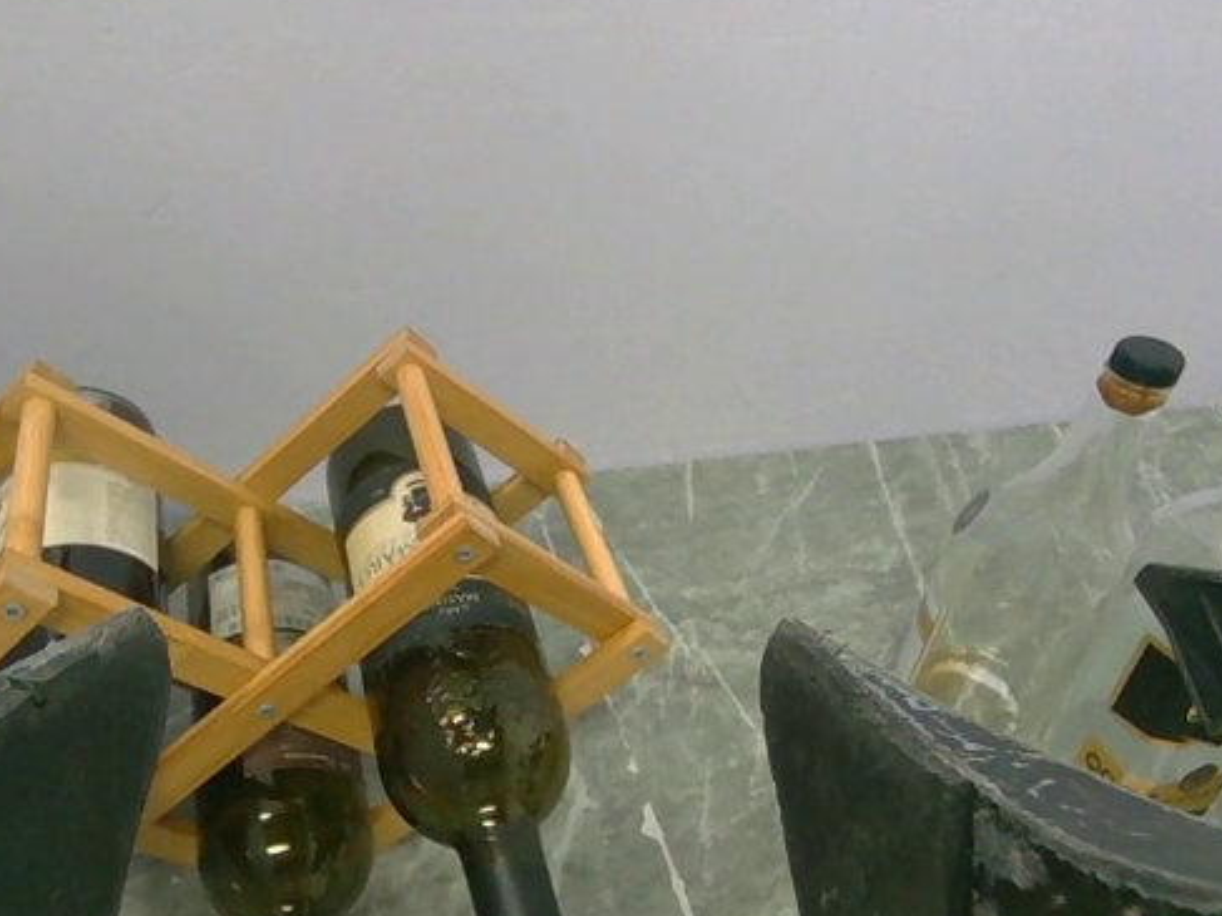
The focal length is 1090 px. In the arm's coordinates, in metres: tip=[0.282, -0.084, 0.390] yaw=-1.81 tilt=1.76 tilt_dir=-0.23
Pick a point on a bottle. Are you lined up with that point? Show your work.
Bottle: pixel (452, 678)
Going straight down, the gripper lands: below the image
Error right in the image ≈ -0.003 m
Error up in the image ≈ 0.168 m
Image right, in the arm's axes = (cos(yaw), sin(yaw)) = (cos(-1.81), sin(-1.81)) = (-0.237, -0.972)
Image up, in the arm's axes = (-sin(yaw), cos(yaw)) = (0.972, -0.237)
Move = error right × image right + error up × image up = -0.003 × (-0.237, -0.972) + 0.168 × (0.972, -0.237) = (0.164, -0.037) m
Target = tip + move = (0.282, -0.084) + (0.164, -0.037) = (0.446, -0.121) m
Distance to move = √(0.164² + (-0.037)²) = 0.168 m
Lined up (within 0.02 m)? 0.168 ≥ 0.02, so no
